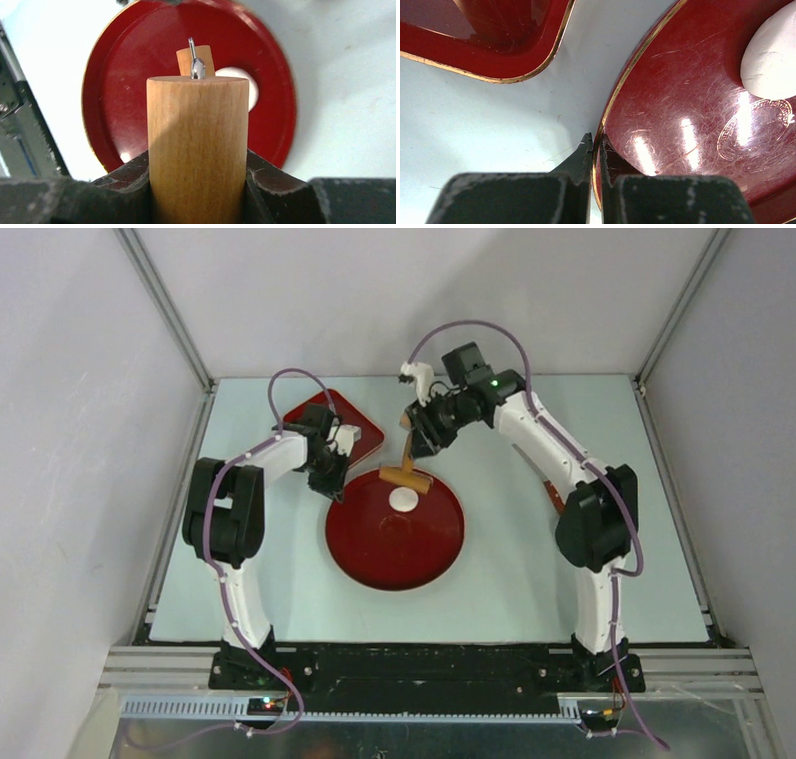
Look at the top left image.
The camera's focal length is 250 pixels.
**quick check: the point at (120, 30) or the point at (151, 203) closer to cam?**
the point at (151, 203)

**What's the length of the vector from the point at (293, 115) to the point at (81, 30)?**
34.0 cm

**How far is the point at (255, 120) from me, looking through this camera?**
30.9 cm

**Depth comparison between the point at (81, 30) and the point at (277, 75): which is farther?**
the point at (81, 30)

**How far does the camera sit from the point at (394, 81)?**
25.8 cm

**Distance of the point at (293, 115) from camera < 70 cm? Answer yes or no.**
yes

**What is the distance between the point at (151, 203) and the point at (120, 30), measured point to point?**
32.9 cm

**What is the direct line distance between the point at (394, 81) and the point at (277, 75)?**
12.1 cm

